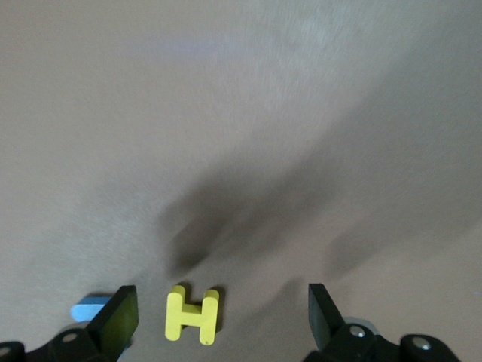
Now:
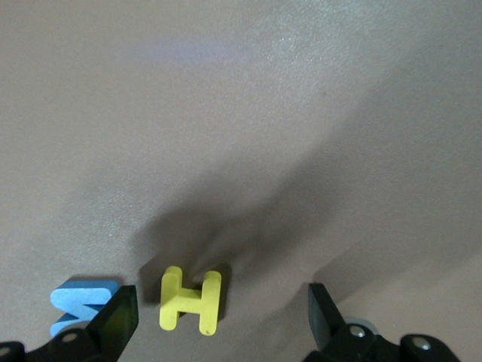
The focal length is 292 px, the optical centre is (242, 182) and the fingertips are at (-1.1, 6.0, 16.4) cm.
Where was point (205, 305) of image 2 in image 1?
[205, 319]
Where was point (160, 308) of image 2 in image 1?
[166, 322]
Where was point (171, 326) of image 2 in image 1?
[175, 337]
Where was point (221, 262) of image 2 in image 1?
[219, 281]
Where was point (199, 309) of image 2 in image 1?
[200, 323]
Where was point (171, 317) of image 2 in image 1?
[175, 329]
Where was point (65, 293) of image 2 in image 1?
[85, 309]
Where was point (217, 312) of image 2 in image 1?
[215, 325]
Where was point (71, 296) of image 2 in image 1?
[90, 311]
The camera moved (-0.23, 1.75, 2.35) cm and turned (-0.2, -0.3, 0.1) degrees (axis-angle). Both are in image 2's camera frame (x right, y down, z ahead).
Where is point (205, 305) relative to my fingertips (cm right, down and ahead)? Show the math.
Same point in image 1: (205, 319)
Lens distortion: small
Without the rotation = (205, 319) rotated by (0.2, 0.3, -0.1) degrees = (207, 318)
Shift in y = 318 − 305 = 13 px
Pixels from centre = 318 − 182 = 136 px
Depth = (focal length × move down − pixels from centre × move ahead) / shift = (292 × 1.75 − 136 × 2.35) / 13 = (511 − 319.6) / 13 = 191.4 / 13 = 14.7 cm
Right of the camera = (x − centre x) × depth / focal length = (205 − 242) × 14.7 / 292 = -1.9 cm
Down from the camera = (y − centre y) × depth / focal length = (305 − 182) × 14.7 / 292 = 6.2 cm
Offset = (right, down, depth) − fingertips = (-1.9, 6.2, 14.7) − (-1.1, 6.0, 16.4) = (-0.8, 0.2, -1.7) cm
Between the fingers? yes
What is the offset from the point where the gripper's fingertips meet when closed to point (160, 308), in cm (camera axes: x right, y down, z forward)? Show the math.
Same point in image 1: (166, 322)
Lens distortion: small
Without the rotation = (166, 322) rotated by (0.2, 0.3, -0.1) degrees = (168, 321)
Shift in y = 321 − 308 = 13 px
Pixels from centre = 321 − 182 = 139 px
Depth = (focal length × move down − pixels from centre × move ahead) / shift = (292 × 1.75 − 139 × 2.35) / 13 = (511 − 326.65) / 13 = 184.35 / 13 = 14.2 cm
Right of the camera = (x − centre x) × depth / focal length = (160 − 242) × 14.2 / 292 = -4.0 cm
Down from the camera = (y − centre y) × depth / focal length = (308 − 182) × 14.2 / 292 = 6.1 cm
Offset = (right, down, depth) − fingertips = (-4.0, 6.1, 14.2) − (-1.1, 6.0, 16.4) = (-2.9, 0.1, -2.2) cm
Between the fingers? maybe
